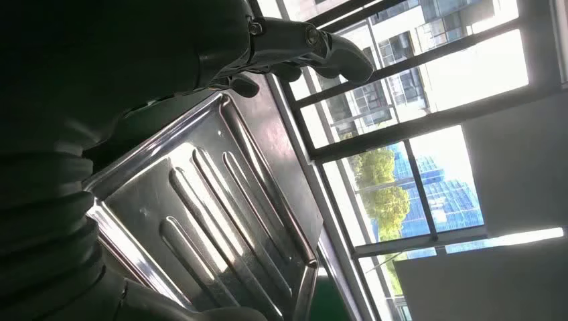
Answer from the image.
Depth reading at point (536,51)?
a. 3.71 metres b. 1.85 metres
b.
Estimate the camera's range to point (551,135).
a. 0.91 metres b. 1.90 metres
b.
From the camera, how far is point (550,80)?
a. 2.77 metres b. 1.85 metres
b.
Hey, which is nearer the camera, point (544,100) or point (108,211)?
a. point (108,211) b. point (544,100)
a.
